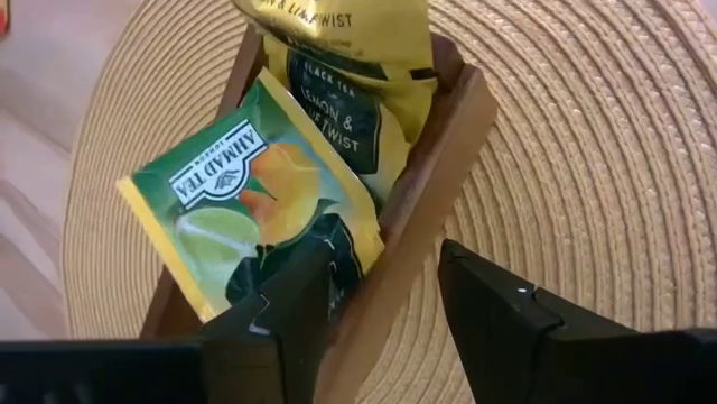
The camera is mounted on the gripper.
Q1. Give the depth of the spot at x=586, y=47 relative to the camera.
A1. 12.8 centimeters

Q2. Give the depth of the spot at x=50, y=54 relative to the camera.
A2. 27.9 centimeters

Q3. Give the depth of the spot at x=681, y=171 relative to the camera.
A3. 11.6 centimeters

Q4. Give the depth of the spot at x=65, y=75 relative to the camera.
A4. 27.0 centimeters

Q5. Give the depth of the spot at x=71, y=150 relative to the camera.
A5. 26.5 centimeters

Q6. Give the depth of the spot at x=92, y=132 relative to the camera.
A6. 25.3 centimeters

